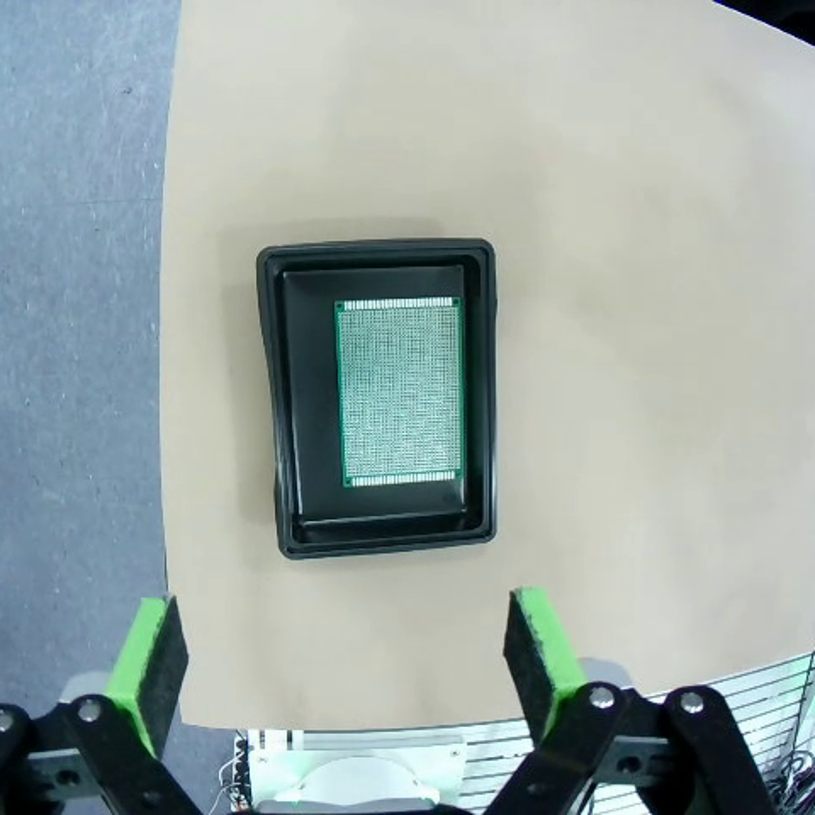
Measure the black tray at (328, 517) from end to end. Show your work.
Real size ≈ 19.0 cm
Opposite edges: (373, 241), (395, 551)
Size in the image = √((395 - 373)² + (551 - 241)²) = 311 px
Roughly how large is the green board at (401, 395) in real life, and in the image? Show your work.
Real size ≈ 11.9 cm
Opposite edges: (398, 300), (405, 483)
Size in the image = √((405 - 398)² + (483 - 300)²) = 183 px
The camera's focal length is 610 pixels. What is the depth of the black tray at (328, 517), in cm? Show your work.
Depth = focal length · real size / size in the image = 610 · 19.0 / 311 = 37.3 cm
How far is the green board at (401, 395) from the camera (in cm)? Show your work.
Depth = focal length · real size / size in the image = 610 · 11.9 / 183 = 39.7 cm
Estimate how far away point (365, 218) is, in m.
0.367
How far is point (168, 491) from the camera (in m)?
0.391
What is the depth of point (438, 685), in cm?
43.7
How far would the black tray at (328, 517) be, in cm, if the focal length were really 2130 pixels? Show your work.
Depth = focal length · real size / size in the image = 2130 · 19.0 / 311 = 130.1 cm
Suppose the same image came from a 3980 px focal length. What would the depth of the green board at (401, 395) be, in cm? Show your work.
Depth = focal length · real size / size in the image = 3980 · 11.9 / 183 = 258.8 cm
